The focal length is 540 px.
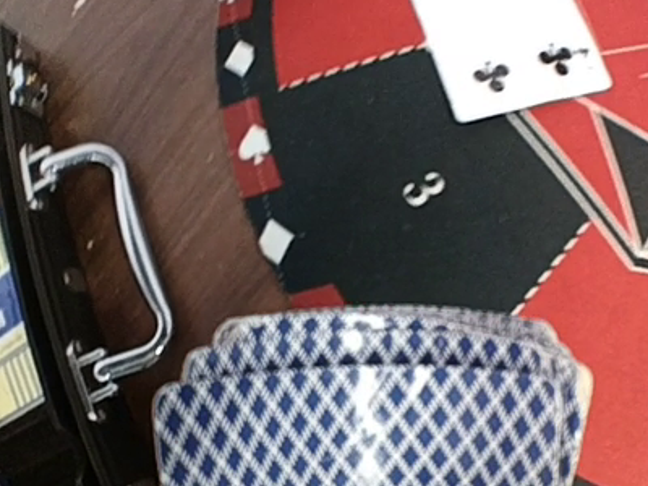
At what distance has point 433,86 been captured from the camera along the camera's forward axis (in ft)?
0.664

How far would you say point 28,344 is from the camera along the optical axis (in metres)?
0.208

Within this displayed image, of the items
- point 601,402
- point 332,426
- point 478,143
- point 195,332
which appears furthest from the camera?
point 195,332

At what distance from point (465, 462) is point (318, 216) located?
0.497ft

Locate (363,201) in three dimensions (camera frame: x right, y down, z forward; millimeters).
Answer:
(15, -15, 202)

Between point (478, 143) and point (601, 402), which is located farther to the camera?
point (478, 143)

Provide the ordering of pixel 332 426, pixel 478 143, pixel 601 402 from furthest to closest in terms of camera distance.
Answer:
pixel 478 143
pixel 601 402
pixel 332 426

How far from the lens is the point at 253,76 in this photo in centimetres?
22.4

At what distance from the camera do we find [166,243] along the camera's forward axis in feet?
0.739

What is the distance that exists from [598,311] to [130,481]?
187 mm

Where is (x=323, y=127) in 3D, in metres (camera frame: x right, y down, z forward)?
(-0.001, -0.045, 0.211)

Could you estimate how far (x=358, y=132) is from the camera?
0.679ft

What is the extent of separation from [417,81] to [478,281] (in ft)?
0.265

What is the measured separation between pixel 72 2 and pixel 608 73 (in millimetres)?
276

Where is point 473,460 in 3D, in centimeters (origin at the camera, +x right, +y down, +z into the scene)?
(1.8, 2.6, 6.0)

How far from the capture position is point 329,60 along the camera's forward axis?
0.708ft

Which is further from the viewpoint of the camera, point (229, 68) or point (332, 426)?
point (229, 68)

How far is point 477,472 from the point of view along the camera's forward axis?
2.36 inches

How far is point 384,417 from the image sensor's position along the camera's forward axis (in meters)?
0.061

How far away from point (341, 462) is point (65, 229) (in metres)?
0.215

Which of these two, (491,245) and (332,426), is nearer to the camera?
(332,426)

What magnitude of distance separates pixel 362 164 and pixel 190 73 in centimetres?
9.5

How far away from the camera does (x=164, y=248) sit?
225 mm
